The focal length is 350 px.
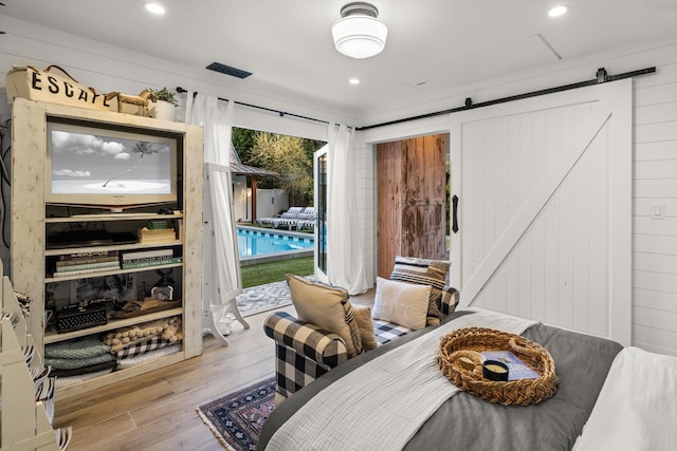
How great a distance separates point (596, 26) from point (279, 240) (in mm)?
9032

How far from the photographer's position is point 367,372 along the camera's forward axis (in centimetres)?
148

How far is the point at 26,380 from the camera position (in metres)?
1.24

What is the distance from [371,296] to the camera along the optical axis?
482 cm

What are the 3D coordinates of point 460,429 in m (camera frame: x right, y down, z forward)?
(0.40, 0.66, 1.12)

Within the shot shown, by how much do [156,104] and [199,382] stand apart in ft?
7.03

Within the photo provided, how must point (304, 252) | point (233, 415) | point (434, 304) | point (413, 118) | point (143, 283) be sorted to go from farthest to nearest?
point (304, 252) > point (413, 118) > point (143, 283) > point (434, 304) > point (233, 415)

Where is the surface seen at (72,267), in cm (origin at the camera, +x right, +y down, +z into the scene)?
(-181, 29, 236)

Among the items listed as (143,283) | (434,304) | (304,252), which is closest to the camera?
(434,304)

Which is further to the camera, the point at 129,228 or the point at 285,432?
the point at 129,228

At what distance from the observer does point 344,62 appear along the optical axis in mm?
3229

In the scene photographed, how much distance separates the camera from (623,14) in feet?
7.92

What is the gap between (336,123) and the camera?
4793 mm

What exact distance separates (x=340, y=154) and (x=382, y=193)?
931mm

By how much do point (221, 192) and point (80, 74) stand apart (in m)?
1.41

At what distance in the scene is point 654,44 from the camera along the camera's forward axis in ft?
9.23

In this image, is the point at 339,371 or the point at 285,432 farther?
the point at 339,371

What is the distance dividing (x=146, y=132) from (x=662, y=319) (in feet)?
14.6

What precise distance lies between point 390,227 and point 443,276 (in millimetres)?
2568

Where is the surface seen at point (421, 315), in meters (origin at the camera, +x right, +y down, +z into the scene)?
(0.58, 0.63, 2.42)

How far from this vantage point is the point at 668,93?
9.05 ft

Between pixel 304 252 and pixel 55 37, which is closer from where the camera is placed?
pixel 55 37

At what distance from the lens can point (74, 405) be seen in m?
2.21
